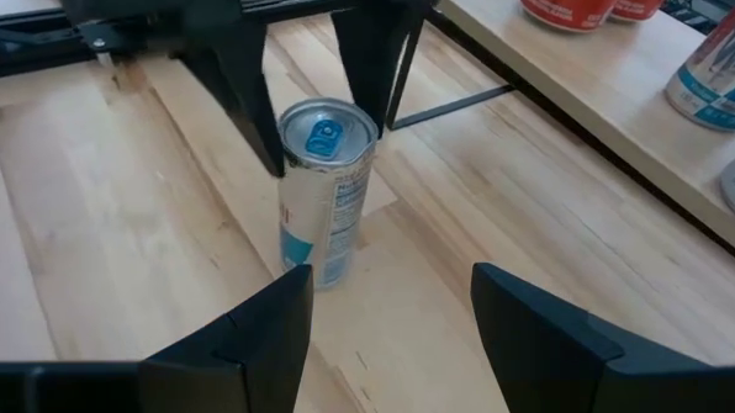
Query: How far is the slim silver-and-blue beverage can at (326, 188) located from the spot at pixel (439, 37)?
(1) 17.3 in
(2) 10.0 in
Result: (1)
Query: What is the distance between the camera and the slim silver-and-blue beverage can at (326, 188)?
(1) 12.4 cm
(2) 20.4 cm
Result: (2)
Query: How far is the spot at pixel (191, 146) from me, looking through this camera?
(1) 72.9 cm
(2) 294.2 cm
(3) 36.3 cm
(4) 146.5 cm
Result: (3)
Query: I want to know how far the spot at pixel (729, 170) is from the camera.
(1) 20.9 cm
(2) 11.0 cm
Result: (1)
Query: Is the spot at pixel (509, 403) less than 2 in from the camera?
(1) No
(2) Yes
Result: (1)
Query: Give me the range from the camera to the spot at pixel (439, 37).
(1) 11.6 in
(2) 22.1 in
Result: (2)
